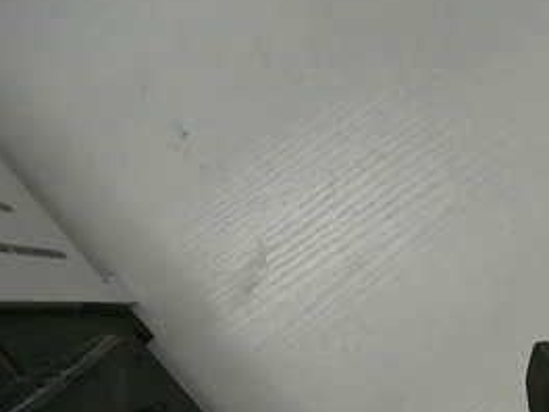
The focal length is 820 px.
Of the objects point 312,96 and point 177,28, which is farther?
point 177,28

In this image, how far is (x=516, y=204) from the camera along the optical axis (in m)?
0.386

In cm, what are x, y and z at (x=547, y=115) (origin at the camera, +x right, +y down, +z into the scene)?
(13.2, -4.4, 38.7)

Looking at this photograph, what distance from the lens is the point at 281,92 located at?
43.1 cm

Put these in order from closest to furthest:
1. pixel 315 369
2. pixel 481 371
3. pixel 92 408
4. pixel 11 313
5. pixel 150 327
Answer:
pixel 92 408 < pixel 11 313 < pixel 481 371 < pixel 315 369 < pixel 150 327

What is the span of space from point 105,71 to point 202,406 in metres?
0.190

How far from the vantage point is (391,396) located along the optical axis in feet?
1.288

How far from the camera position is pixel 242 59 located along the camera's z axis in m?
0.440

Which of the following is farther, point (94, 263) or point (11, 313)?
point (94, 263)

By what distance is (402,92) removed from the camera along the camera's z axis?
410 mm

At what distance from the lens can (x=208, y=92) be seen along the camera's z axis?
0.443m

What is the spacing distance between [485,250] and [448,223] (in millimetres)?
23

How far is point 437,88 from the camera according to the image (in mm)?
405

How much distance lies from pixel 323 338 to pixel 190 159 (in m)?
0.119

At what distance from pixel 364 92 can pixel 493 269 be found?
11.1 centimetres

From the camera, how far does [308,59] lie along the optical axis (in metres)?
0.428

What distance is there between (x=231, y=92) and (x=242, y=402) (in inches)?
6.38

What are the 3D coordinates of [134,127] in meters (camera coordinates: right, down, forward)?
(-0.075, -0.041, 0.454)

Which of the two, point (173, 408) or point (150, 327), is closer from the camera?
point (173, 408)

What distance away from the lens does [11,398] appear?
0.112 m

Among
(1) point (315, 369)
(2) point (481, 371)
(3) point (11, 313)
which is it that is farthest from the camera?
(1) point (315, 369)

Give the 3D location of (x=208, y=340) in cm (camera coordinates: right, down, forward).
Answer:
(-3.4, 7.0, 42.5)

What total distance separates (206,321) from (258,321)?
0.093 ft
